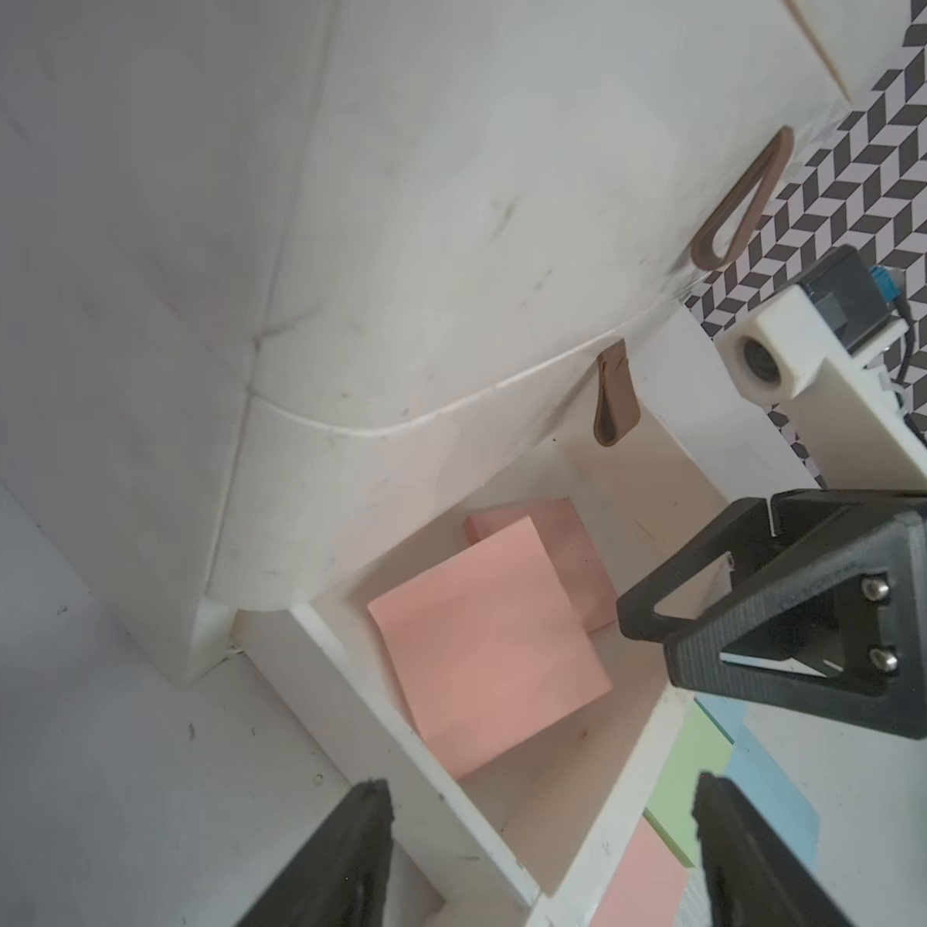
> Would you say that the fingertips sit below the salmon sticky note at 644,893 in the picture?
No
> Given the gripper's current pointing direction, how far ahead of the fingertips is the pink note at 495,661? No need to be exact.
About 11 centimeters
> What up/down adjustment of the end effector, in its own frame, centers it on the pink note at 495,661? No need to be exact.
Down by 8 centimeters
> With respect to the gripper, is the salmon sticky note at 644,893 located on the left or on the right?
Right
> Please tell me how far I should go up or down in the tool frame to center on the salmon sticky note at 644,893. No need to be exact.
Down by 18 centimeters
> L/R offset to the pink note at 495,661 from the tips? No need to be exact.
Left by 1 centimeter
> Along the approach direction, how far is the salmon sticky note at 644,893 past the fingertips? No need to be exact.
About 8 centimeters
